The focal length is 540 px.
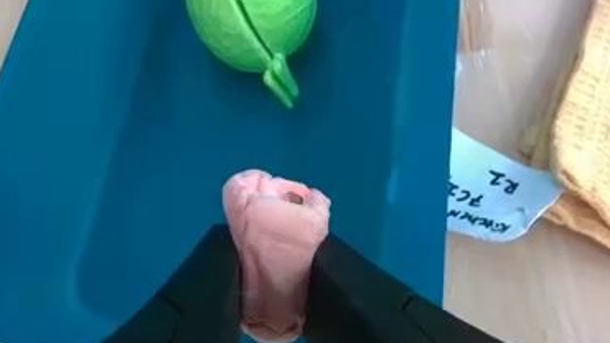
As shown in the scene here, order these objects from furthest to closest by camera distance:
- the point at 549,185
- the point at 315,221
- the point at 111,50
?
the point at 111,50, the point at 549,185, the point at 315,221

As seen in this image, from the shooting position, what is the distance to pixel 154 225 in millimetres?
195

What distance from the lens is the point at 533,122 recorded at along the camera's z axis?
0.662 ft

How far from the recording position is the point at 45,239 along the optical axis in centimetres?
17.2

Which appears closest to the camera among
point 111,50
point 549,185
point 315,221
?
point 315,221

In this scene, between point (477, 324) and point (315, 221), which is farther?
point (477, 324)

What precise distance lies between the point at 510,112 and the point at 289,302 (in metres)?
0.141

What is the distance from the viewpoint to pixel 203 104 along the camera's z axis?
211 mm

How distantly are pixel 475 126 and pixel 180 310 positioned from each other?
0.522 ft

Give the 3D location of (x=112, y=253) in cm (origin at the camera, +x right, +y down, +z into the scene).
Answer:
(-7.1, 3.0, 19.2)

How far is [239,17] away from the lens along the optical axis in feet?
0.583

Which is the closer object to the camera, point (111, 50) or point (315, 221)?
point (315, 221)

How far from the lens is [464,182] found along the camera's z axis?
0.189m

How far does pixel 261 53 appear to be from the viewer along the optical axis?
0.184 meters

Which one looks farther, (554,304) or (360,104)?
(360,104)

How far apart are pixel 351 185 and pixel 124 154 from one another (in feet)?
0.291

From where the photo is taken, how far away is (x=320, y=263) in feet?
0.294

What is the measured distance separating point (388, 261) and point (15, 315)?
0.118m

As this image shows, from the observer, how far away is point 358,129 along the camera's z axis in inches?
8.05

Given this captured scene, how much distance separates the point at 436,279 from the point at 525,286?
0.067 metres

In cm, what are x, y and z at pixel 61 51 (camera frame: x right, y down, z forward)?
(-8.0, -4.0, 16.8)

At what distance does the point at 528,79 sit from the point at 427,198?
3.66 inches

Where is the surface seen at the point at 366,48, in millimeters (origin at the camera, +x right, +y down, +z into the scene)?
(24, -49, 216)
